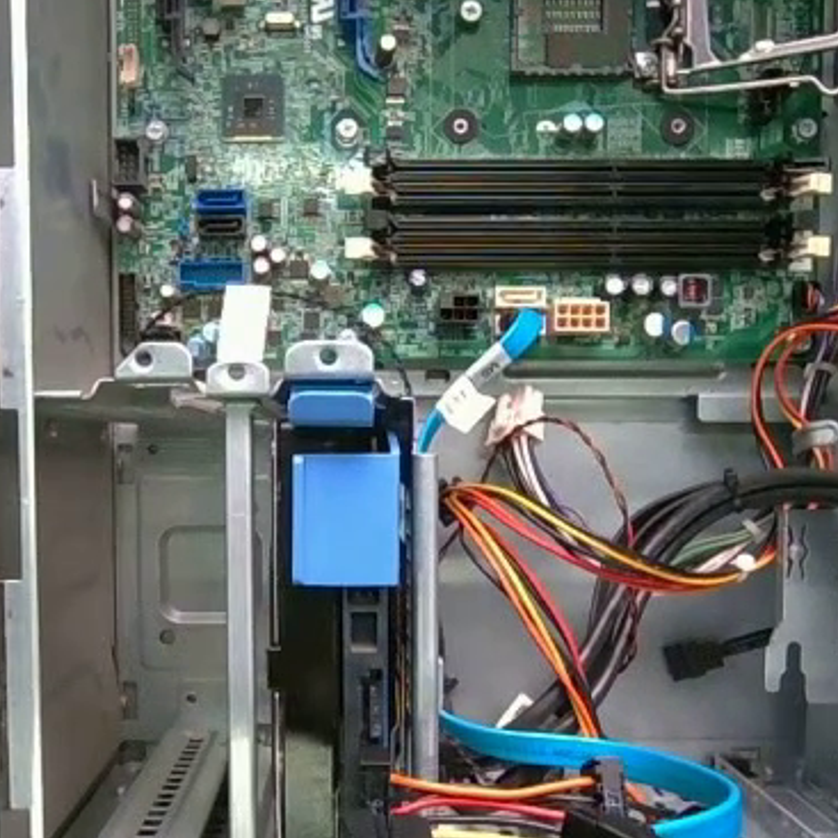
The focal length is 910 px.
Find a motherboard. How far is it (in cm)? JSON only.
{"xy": [430, 138], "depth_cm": 31.4}
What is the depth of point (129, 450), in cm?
33.5
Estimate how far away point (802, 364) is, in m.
0.32
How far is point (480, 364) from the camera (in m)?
0.27
